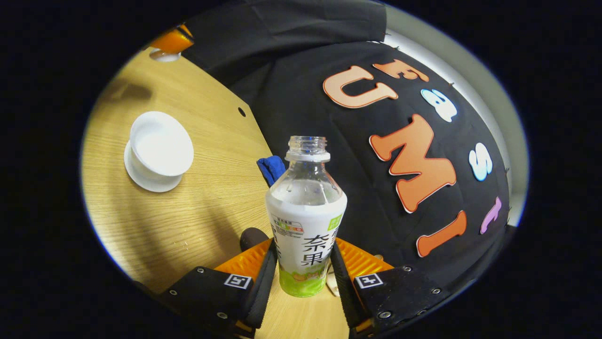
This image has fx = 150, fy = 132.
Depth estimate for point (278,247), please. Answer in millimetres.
approximately 103 millimetres
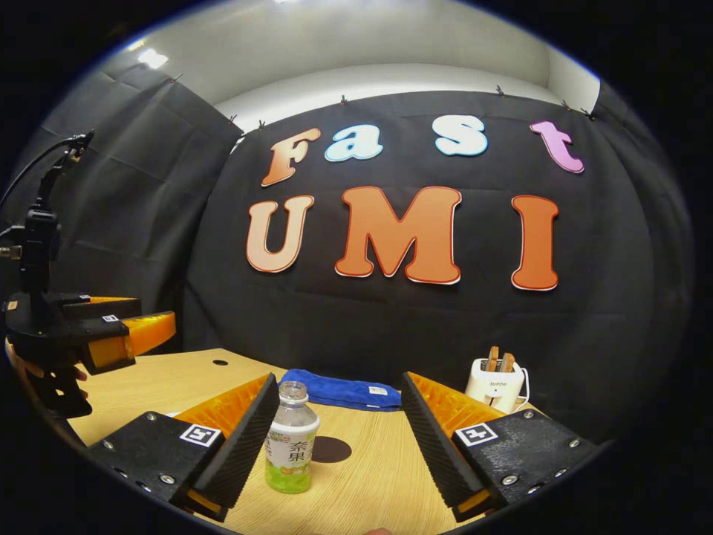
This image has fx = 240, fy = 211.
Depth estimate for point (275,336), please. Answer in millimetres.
approximately 678 millimetres
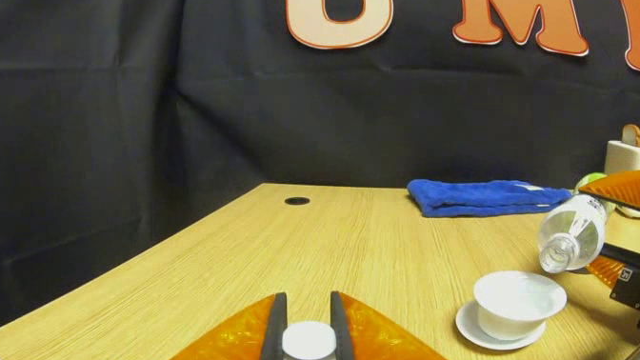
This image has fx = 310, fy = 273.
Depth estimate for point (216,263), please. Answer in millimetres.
approximately 380 millimetres
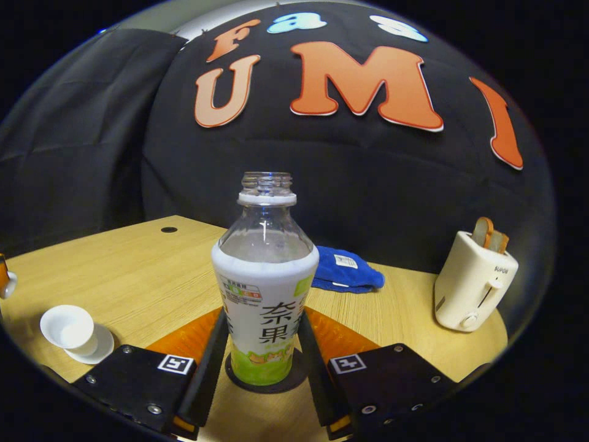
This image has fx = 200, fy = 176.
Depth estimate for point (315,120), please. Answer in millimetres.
approximately 382 millimetres
